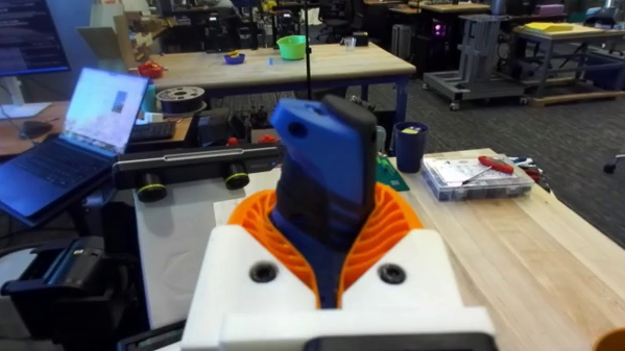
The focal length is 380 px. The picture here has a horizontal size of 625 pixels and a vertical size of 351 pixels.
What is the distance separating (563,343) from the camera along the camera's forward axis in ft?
1.533

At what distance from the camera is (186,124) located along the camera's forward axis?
1.508 metres

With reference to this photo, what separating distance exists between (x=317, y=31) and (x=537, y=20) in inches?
157.79

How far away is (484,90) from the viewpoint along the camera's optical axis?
3.547 meters

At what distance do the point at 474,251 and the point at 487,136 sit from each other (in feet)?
8.734

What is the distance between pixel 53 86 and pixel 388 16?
14.077 feet

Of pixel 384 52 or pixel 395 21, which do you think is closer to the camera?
pixel 384 52

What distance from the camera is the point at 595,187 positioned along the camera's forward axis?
90.06 inches

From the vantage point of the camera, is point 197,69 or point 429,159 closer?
point 429,159

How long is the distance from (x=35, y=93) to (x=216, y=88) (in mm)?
886

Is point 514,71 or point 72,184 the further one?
point 514,71

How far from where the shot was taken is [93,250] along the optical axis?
1.167 ft

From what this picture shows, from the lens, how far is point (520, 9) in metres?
3.755

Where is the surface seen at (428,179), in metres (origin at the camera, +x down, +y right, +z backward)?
(0.009, 0.245, -0.805)

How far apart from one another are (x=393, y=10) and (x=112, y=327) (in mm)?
5186

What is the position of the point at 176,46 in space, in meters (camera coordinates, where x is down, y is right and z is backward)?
(-1.450, -1.516, -4.251)

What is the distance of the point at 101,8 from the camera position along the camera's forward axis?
2156 millimetres

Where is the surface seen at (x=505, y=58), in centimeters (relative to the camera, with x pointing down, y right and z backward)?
(-122.8, 202.3, -394.9)

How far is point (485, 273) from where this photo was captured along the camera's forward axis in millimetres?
578

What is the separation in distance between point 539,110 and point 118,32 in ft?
11.262

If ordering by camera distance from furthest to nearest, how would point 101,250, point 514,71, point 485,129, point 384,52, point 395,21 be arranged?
point 395,21 > point 514,71 > point 485,129 > point 384,52 > point 101,250

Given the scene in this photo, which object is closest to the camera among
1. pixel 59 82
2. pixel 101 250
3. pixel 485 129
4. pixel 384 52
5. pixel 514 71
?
pixel 101 250

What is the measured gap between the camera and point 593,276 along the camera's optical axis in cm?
56.1
